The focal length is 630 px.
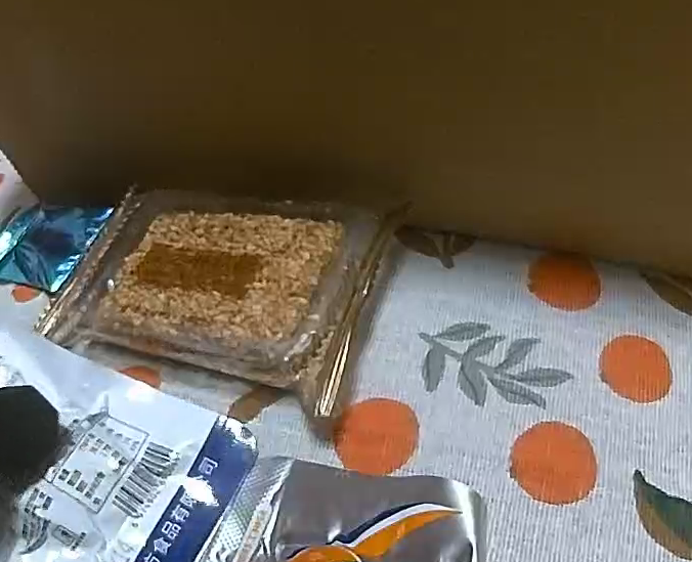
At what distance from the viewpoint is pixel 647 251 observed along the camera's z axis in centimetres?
15.4

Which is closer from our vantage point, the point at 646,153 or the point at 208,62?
the point at 646,153

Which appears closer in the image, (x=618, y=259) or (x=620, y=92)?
(x=620, y=92)

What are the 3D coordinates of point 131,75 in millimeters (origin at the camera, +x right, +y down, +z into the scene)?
(-60, -62, 168)

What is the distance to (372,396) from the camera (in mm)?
154

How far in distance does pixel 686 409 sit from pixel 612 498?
3.1cm

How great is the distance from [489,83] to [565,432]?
3.19 inches

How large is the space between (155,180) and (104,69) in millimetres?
48

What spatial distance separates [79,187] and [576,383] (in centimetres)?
18.8

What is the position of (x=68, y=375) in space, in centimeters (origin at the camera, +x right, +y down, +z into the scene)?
(-7.4, 2.2, 15.6)

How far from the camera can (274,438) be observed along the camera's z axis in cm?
15.2

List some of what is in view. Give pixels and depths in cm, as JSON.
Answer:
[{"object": "box wall", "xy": [478, 13], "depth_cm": 12.0}]

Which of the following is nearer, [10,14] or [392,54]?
[392,54]

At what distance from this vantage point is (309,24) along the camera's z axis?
0.449ft

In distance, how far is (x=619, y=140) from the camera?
131mm

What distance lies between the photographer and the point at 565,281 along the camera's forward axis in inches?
6.51

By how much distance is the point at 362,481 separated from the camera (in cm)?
11.9

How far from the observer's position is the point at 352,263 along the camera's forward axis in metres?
0.16
